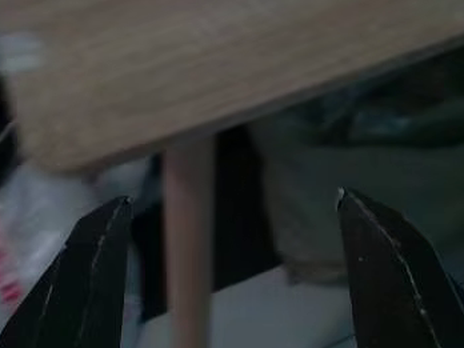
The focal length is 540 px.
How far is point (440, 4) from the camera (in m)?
0.355
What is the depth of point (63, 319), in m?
0.074
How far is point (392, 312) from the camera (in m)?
0.082
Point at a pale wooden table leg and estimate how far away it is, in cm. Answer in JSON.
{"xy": [191, 279], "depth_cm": 44.4}
